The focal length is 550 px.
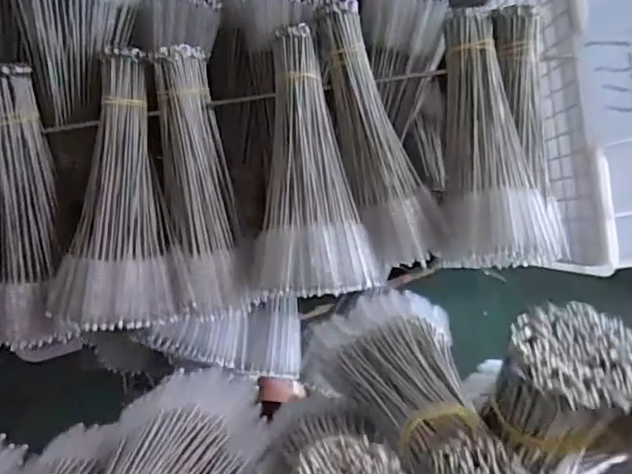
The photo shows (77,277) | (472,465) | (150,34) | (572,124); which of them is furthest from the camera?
(572,124)

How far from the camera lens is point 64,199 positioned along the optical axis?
1.634 ft

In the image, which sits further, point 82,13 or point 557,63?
point 557,63

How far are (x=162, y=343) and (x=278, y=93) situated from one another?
26.8 cm

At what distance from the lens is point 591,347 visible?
0.210 m

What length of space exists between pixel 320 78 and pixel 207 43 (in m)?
0.122

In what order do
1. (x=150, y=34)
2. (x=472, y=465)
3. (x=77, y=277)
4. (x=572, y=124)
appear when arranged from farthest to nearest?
(x=572, y=124) → (x=150, y=34) → (x=77, y=277) → (x=472, y=465)

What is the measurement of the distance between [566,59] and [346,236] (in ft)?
1.136

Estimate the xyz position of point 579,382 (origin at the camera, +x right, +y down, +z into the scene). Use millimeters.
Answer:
(97, 53, 201)

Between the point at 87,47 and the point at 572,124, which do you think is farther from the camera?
the point at 572,124

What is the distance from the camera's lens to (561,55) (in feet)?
2.024

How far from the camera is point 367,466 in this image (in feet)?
0.697

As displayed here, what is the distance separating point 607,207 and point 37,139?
0.561 m

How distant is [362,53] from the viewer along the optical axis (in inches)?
19.30

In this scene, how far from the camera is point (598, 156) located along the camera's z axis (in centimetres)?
57.9

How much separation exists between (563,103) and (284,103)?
1.125 feet

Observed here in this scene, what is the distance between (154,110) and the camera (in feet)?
1.614

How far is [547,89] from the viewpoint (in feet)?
2.153

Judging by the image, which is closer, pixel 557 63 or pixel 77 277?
pixel 77 277

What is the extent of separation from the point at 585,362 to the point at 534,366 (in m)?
0.019

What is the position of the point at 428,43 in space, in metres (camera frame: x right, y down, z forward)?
(0.106, -0.182, 0.516)

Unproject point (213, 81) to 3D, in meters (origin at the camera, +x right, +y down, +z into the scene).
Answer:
(-0.103, -0.155, 0.549)

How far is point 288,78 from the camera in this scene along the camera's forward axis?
48.6 centimetres
